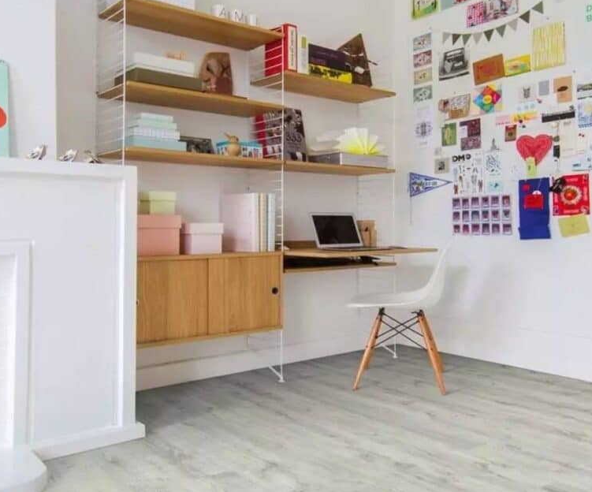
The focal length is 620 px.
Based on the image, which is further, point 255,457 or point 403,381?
point 403,381

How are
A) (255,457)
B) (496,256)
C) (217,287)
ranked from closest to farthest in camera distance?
(255,457)
(217,287)
(496,256)

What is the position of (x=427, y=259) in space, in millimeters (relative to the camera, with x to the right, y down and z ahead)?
(893, 94, 4221)

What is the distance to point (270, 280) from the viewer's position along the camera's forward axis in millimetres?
3286

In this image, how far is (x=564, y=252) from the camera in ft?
11.4

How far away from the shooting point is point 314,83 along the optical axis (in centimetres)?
367

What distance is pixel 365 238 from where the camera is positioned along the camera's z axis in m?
3.96

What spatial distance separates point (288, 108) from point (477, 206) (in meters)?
1.33

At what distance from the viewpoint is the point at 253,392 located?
316 centimetres

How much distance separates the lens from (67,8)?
2974 millimetres

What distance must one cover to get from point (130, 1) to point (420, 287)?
2.55 meters

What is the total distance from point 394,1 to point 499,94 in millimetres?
1177

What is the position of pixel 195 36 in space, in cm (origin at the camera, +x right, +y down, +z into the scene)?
(-54, -113, 336)

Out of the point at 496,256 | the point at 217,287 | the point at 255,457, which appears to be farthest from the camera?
the point at 496,256

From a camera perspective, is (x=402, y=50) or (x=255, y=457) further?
(x=402, y=50)

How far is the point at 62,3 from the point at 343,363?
8.25ft

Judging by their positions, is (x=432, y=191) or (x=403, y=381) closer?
(x=403, y=381)

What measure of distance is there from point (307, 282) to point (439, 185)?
1.09 m

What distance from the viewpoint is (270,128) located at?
3.50 meters

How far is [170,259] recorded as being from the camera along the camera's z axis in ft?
9.42

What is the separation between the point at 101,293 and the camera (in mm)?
2421

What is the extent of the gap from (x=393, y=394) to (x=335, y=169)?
4.42 ft

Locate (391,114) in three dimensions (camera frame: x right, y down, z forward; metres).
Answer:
(0.68, -0.93, 4.41)
